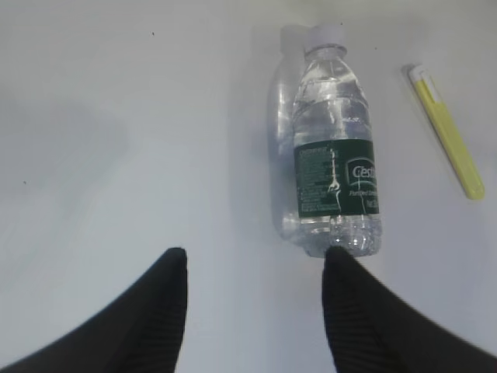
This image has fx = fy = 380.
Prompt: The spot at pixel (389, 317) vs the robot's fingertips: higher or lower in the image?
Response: Lower.

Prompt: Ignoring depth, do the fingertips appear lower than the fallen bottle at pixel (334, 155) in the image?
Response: Yes.

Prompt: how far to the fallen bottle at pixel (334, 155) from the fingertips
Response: Approx. 6.5 inches.

